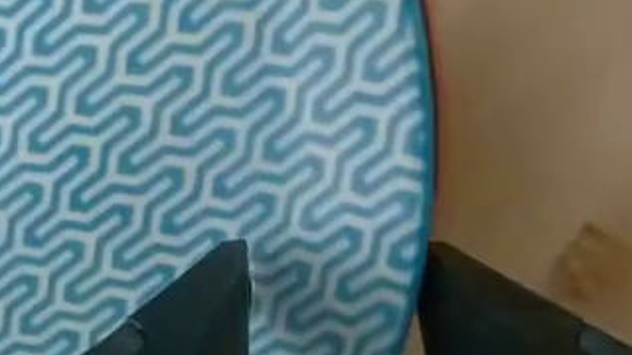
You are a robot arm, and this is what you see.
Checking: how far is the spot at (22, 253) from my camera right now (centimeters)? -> about 12.7 centimeters
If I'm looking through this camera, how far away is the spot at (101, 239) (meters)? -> about 0.123 meters
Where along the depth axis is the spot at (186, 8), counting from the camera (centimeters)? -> about 11.1 centimeters
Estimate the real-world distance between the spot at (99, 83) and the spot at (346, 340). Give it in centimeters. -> about 6.5 centimeters
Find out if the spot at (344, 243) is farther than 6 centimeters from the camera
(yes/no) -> yes
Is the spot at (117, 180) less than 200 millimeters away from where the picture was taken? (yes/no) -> yes
